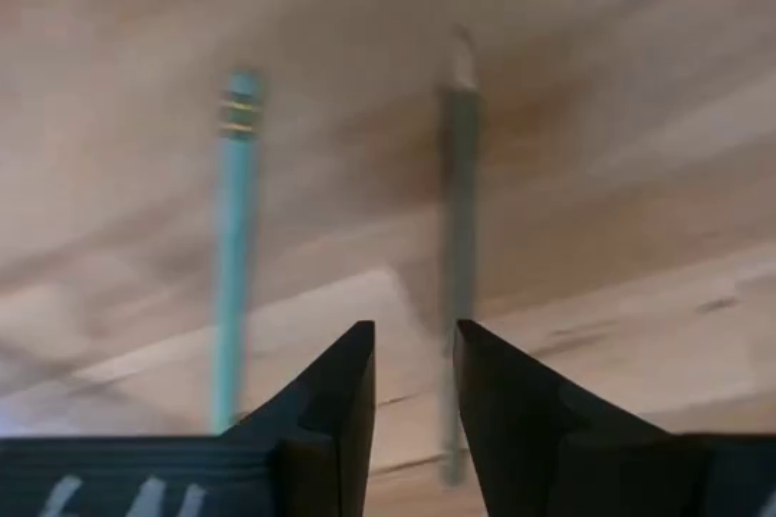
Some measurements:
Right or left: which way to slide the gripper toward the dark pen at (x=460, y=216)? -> right
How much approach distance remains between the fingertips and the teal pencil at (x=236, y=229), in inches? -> approx. 2.7 in
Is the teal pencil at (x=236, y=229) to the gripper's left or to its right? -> left
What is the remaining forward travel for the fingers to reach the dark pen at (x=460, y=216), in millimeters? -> approx. 55 mm
